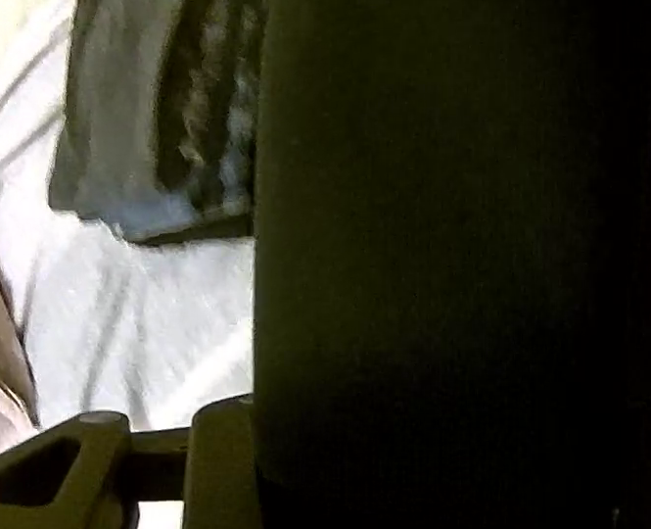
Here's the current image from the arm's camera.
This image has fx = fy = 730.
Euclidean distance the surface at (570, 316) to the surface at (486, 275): 1.1cm
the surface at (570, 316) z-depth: 7.8cm
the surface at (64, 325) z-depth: 87.1cm
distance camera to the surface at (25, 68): 93.0cm
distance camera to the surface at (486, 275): 7.9cm
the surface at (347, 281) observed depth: 8.2cm
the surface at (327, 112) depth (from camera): 8.2cm
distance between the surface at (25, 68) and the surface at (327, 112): 97.8cm
